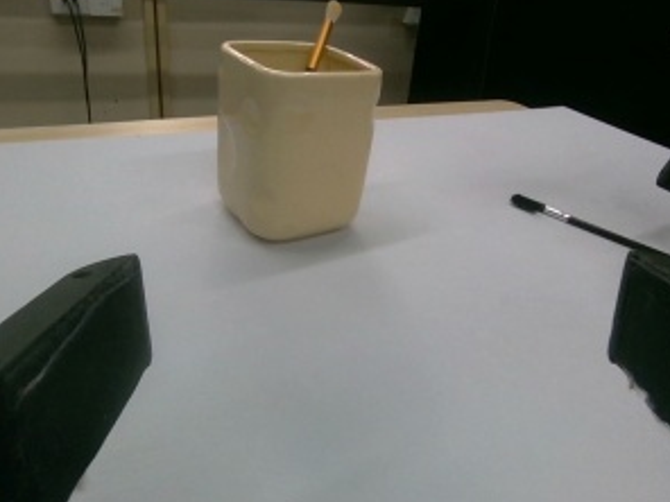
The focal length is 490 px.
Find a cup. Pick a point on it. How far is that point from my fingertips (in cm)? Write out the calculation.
Where the fingertips would meet: pixel (376, 267), depth ~ 11.2 cm
Cup: pixel (297, 139), depth ~ 27.7 cm
Forward = object depth - fingertip depth = 27.7 - 11.2 = 16.5 cm
Right of the fingertips ~ -2.9 cm
Down from the fingertips ~ -6.3 cm
Straight-line distance = sqrt(forward**2 + right**2 + down**2) = sqrt(16.5**2 + (-2.9)**2 + (-6.3)**2) = 17.9 cm
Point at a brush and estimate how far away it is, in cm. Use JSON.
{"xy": [585, 227], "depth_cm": 39.1}
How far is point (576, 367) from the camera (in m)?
0.253
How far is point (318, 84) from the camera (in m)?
0.267
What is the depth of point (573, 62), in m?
1.273
